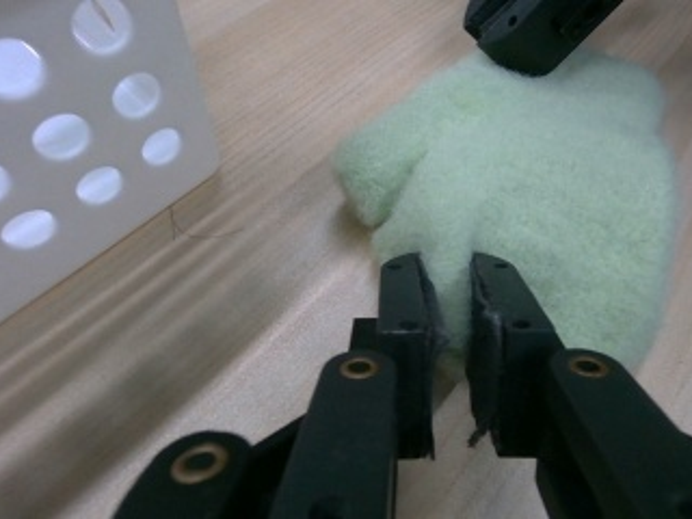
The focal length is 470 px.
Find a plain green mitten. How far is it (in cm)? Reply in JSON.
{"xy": [513, 167], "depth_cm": 11.6}
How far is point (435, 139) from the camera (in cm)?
10.5
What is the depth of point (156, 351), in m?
0.105
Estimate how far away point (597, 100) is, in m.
0.129
